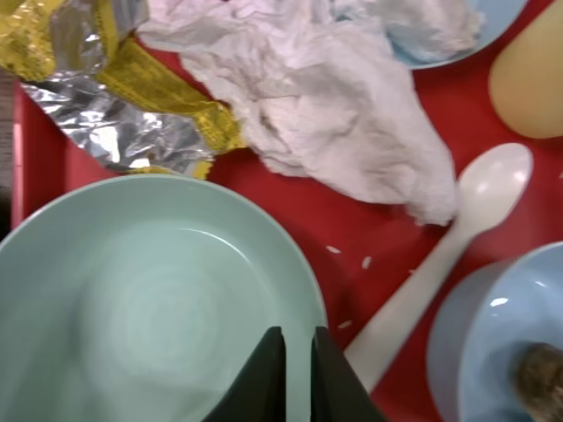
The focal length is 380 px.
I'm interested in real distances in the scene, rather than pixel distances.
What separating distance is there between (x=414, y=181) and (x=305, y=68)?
0.064 meters

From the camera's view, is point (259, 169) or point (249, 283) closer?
point (249, 283)

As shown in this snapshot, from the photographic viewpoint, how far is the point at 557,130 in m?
0.185

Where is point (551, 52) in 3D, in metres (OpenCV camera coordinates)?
(0.118, -0.069, 0.158)

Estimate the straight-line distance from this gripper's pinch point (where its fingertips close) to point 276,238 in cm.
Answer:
4.9

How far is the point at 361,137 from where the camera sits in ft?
0.557

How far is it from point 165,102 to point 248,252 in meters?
0.076

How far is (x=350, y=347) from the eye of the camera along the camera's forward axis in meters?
0.179

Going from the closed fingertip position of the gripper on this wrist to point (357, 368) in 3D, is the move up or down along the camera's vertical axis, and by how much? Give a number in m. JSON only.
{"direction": "down", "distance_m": 0.040}

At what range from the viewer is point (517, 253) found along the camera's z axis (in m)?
0.200

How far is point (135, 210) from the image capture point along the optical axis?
0.149 meters

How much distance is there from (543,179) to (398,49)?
0.373 ft

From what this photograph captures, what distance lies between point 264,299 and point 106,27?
0.118 metres

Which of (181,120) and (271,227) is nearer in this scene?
(271,227)

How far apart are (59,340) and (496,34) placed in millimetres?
243

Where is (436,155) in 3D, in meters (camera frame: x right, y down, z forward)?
(0.063, -0.022, 0.150)

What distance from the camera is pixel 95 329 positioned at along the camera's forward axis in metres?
0.158

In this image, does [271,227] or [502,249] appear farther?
[502,249]

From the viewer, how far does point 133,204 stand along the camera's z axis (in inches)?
5.75

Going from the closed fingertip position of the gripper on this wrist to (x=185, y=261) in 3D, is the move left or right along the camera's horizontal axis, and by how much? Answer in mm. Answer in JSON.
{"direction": "left", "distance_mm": 45}

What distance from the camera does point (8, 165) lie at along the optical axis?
0.176 metres

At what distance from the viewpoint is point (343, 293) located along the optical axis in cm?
18.5

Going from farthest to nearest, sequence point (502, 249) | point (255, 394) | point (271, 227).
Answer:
point (502, 249), point (271, 227), point (255, 394)

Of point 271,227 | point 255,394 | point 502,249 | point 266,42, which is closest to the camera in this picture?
point 255,394

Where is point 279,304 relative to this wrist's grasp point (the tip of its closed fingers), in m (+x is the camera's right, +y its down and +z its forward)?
(-0.005, 0.005, 0.066)

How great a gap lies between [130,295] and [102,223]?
35 mm

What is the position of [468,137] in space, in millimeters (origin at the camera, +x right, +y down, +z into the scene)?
(102, -40, 203)
